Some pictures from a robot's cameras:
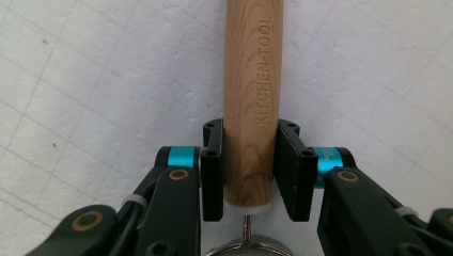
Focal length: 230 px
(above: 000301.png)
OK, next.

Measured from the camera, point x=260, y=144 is 79 mm away.
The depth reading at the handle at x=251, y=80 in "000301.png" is 75 mm.
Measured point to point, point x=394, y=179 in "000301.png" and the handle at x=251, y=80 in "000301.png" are 89 mm apart.
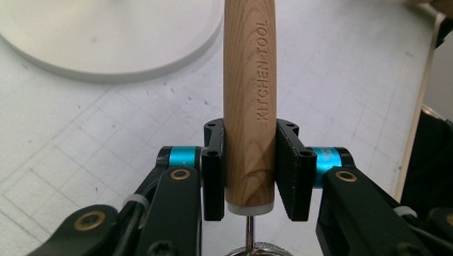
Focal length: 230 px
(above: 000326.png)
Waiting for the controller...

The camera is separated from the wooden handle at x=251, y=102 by 76 mm.
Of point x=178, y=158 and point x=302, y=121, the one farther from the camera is point x=302, y=121.
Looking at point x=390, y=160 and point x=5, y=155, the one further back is point x=390, y=160.
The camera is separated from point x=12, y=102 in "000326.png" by 170 mm.
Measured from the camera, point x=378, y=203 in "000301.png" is 56 mm away.
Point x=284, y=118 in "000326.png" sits 211 mm from the camera.
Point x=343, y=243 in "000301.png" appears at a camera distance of 63 mm.
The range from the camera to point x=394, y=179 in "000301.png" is 109 mm.
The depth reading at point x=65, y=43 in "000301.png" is 102 mm.
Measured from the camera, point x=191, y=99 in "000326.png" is 201 mm away.
